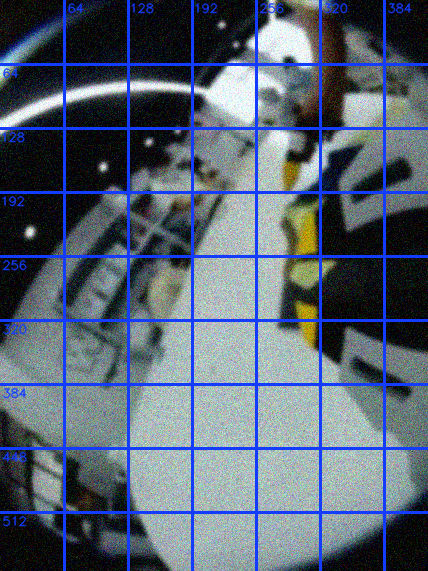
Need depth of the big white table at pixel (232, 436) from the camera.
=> 0.188 m
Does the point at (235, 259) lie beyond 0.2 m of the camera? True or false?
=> True
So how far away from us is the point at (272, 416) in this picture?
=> 0.158 m
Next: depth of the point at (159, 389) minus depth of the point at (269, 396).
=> 0.339 m
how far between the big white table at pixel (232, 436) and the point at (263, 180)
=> 0.511 m
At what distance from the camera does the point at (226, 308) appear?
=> 0.345 m
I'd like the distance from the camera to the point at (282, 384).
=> 0.171 m
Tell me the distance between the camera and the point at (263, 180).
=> 0.406 m
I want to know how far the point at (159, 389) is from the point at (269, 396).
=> 0.469 m
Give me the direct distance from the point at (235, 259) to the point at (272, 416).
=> 0.296 m
